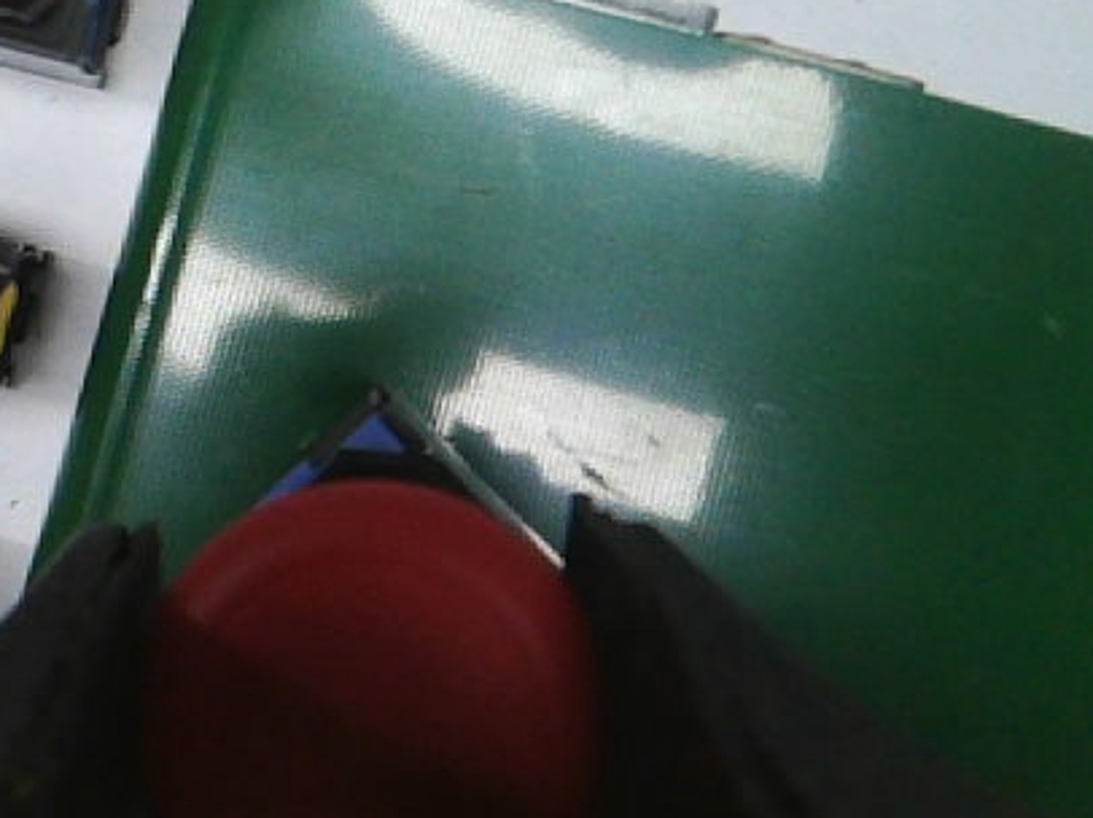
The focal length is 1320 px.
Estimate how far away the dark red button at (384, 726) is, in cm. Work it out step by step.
True size ≈ 3.6 cm
Edges: (146, 726), (596, 726)
Size in the image = 596 - 146 = 450 px
Distance from the camera = focal length * true size / size in the image = 1320 * 3.6 / 450 = 10.6 cm
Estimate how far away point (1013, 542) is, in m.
0.196
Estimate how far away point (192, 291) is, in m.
0.201
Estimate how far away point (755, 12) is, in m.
0.270
